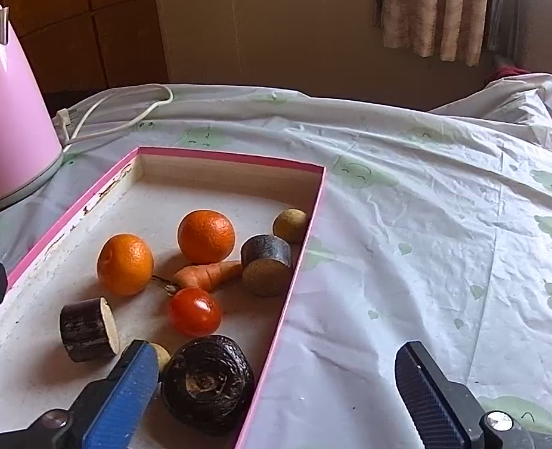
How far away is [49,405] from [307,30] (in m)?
1.385

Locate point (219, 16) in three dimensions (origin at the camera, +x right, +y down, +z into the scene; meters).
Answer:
(-0.239, -0.895, 1.380)

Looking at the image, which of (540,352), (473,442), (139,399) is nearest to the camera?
(473,442)

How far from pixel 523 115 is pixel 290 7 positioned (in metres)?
1.002

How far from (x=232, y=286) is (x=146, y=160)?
0.176 m

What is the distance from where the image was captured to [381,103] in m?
1.273

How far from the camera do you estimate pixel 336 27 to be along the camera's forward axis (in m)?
1.184

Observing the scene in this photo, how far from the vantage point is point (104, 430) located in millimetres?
69

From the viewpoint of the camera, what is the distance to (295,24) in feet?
4.093

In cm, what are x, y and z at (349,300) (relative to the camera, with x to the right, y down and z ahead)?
(4.8, 4.9, 23.1)

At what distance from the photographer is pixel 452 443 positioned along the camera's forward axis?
0.228ft

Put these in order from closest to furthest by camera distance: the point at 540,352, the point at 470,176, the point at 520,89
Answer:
1. the point at 540,352
2. the point at 470,176
3. the point at 520,89

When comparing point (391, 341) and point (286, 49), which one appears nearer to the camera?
point (391, 341)

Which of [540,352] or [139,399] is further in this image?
[540,352]

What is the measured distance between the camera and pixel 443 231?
28.2 cm

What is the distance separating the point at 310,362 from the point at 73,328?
0.134 meters

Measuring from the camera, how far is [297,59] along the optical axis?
1.334 metres

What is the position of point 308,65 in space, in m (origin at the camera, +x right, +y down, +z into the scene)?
(0.126, -0.620, 1.330)

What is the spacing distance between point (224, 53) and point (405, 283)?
4.951ft

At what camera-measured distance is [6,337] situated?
0.648 feet

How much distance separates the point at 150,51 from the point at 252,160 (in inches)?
61.29

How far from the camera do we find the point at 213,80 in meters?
1.594

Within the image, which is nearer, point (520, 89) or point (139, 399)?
point (139, 399)
